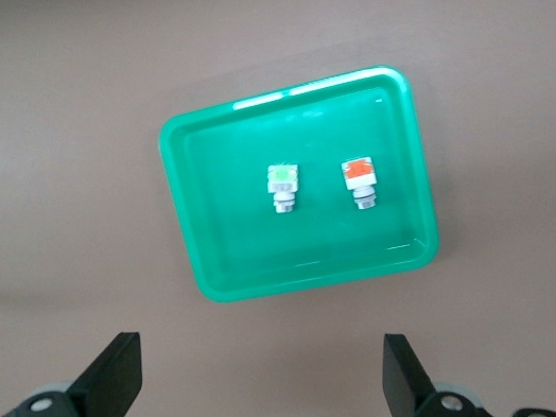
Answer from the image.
Question: Robot, is the green tray seen at (249,252) under 40 inches from your finger tips?
Answer: yes

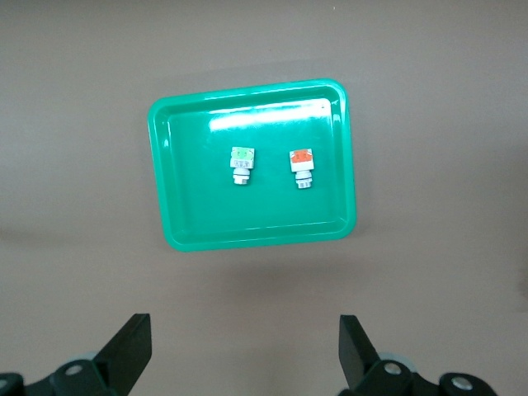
Question: Robot, is the green tray seen at (209,212) under 21 inches from your finger tips?
Answer: yes

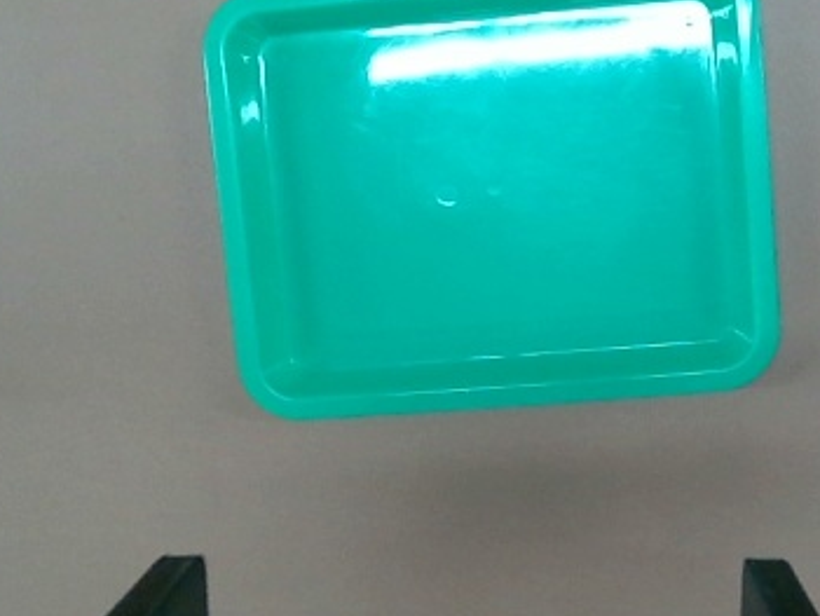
Question: Robot, is the green tray seen at (493,174) under 11 inches from your finger tips?
Answer: no

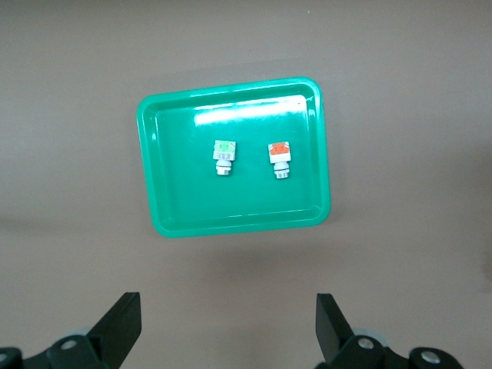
Question: Robot, is the green tray seen at (194,201) under 30 inches from your finger tips?
Answer: yes

